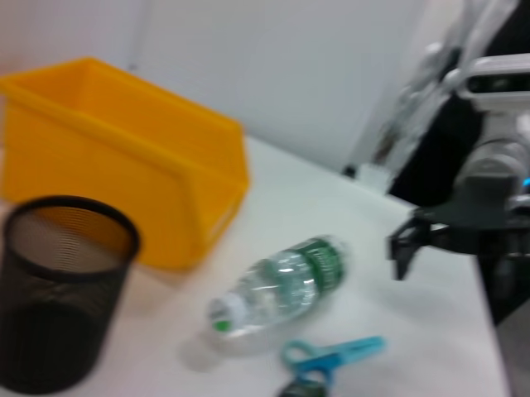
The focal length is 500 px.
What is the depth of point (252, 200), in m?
0.654
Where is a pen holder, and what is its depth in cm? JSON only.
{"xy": [70, 247], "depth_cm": 35.3}
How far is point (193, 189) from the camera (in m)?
0.408
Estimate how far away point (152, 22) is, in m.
0.799
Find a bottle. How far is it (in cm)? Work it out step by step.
Location: (284, 285)
Endpoints: (266, 258), (292, 317)
Size in the image = √((292 - 266)² + (317 - 258)²) = 64 px
Physical size ≈ 5.6 cm
Distance from the camera = focal length × physical size / size in the image = 500 × 5.6 / 64 = 43.8 cm
